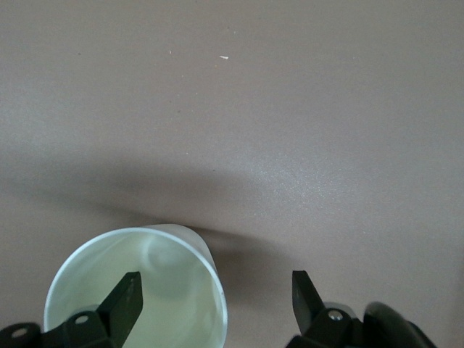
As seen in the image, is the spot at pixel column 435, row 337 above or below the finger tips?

Below

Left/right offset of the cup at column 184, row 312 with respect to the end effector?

23 mm to the left

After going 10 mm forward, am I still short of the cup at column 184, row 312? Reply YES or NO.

YES

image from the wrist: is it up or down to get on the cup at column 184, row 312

Down

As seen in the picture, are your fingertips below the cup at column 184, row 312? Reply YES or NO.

NO

